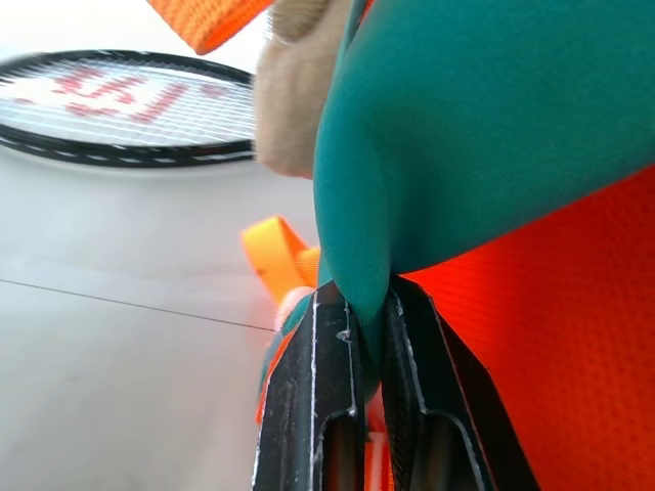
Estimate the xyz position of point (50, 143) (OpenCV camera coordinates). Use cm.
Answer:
(-25.3, -9.4, 37.1)

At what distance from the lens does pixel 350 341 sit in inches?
2.67

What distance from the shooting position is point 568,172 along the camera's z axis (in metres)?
0.069

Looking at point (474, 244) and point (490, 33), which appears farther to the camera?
point (474, 244)

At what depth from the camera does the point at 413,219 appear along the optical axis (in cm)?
8.2

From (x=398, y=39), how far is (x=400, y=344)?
0.051 m

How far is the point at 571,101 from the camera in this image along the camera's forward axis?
63 millimetres

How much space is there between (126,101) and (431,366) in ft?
1.625

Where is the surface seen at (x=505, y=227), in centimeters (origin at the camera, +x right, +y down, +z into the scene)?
(3.7, -0.4, 8.1)

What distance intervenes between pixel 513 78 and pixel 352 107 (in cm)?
2.6

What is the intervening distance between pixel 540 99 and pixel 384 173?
0.090 feet

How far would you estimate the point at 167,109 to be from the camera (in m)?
0.454

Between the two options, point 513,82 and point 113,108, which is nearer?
point 513,82

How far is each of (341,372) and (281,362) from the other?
11mm

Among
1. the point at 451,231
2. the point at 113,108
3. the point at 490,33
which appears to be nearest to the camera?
the point at 490,33

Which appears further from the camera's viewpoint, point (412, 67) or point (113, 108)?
point (113, 108)

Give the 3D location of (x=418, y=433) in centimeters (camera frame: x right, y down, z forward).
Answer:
(1.5, 2.9, 6.1)

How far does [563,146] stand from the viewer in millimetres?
66

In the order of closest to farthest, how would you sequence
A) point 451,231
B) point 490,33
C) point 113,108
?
point 490,33
point 451,231
point 113,108

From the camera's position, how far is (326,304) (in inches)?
2.94

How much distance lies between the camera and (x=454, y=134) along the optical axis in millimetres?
70

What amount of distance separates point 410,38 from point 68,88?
0.526m

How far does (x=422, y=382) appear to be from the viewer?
63mm
